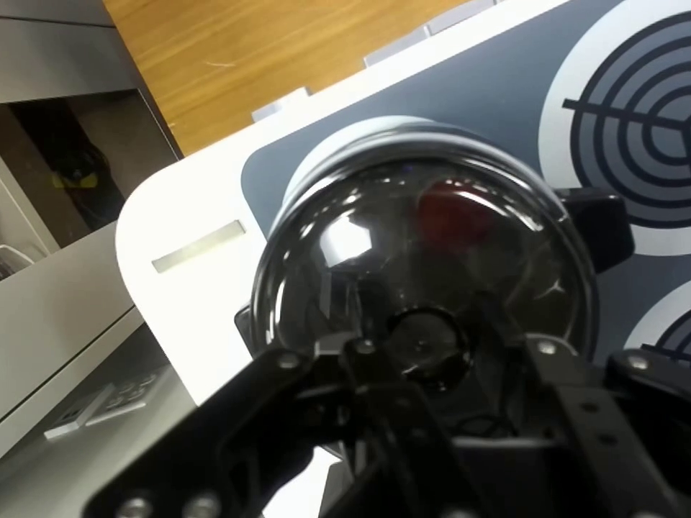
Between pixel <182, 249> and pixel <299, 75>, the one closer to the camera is pixel <182, 249>.
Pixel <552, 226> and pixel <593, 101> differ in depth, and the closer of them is pixel <552, 226>.
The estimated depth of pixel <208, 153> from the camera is 0.263 metres.
